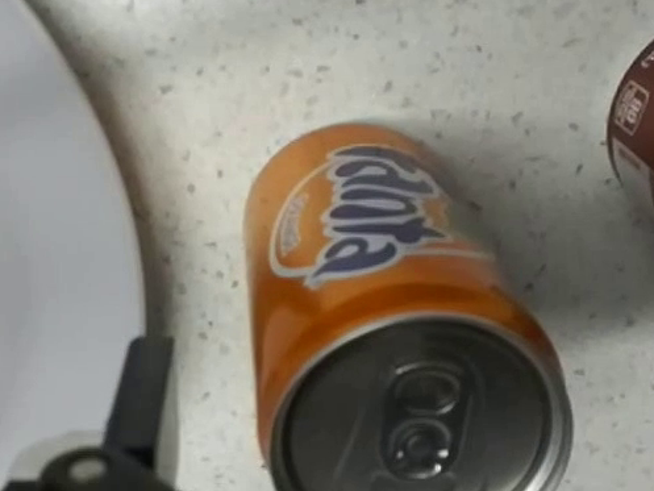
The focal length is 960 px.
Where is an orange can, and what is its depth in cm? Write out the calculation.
Location: (412, 392)
Edges: (256, 393), (508, 296)
Size in pixels = √((508 - 256)² + (393 - 296)²) = 270 px
Actual size ≈ 4.7 cm
Distance from the camera = focal length × actual size / size in pixels = 960 × 4.7 / 270 = 16.7 cm
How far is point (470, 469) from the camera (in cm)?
17.2
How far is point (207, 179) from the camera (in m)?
0.256
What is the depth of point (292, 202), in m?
0.216
